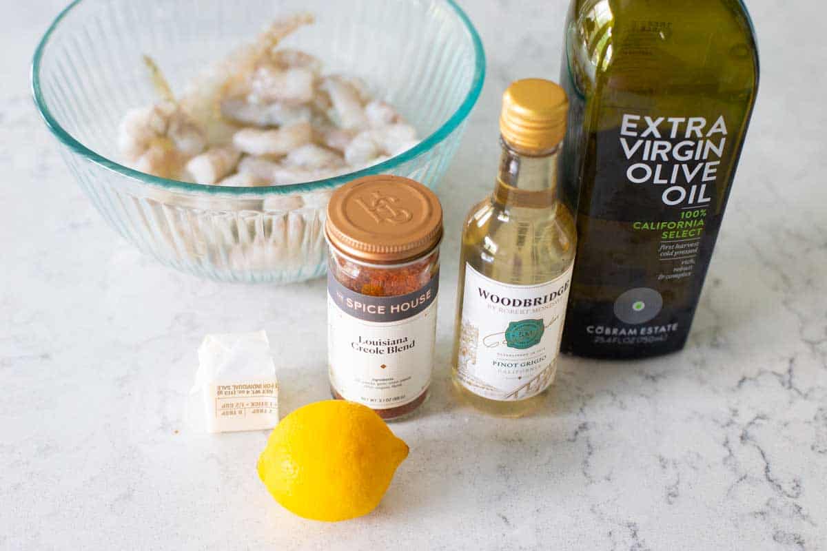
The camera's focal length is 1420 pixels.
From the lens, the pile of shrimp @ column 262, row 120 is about 87.3 cm away.
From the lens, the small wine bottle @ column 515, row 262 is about 68.3 cm away.
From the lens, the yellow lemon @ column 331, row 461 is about 65.5 cm away.
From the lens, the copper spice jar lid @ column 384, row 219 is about 66.3 cm away.
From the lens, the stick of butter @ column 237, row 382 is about 70.7 cm away.
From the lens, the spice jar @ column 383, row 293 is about 67.3 cm away.
